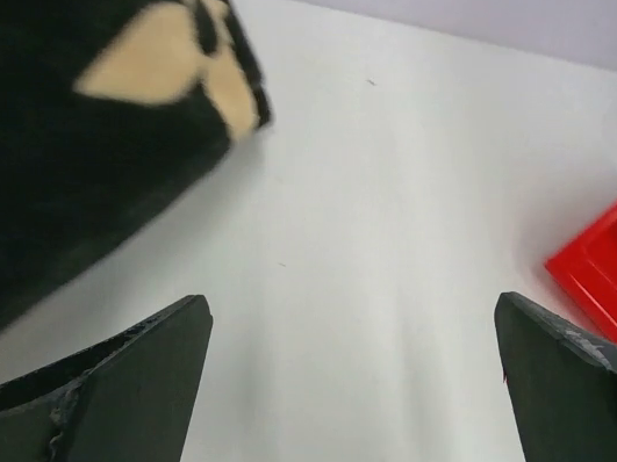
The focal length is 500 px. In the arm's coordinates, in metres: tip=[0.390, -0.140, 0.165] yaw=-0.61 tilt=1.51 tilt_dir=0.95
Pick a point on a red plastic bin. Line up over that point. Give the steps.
Red plastic bin: pixel (598, 268)
Spot straight below the gripper: (276, 437)
Error right in the image ≈ 0.206 m
Error up in the image ≈ 0.115 m
Image right, in the arm's axes = (cos(yaw), sin(yaw)) = (cos(-0.61), sin(-0.61)) = (0.820, -0.573)
Image up, in the arm's axes = (-sin(yaw), cos(yaw)) = (0.573, 0.820)
Move = error right × image right + error up × image up = 0.206 × (0.820, -0.573) + 0.115 × (0.573, 0.820) = (0.235, -0.024) m
Target = tip + move = (0.390, -0.140) + (0.235, -0.024) = (0.625, -0.164) m
Distance to move = √(0.235² + (-0.024)²) = 0.236 m
Lined up before moving (within 0.02 m)? 0.236 ≥ 0.02, so no
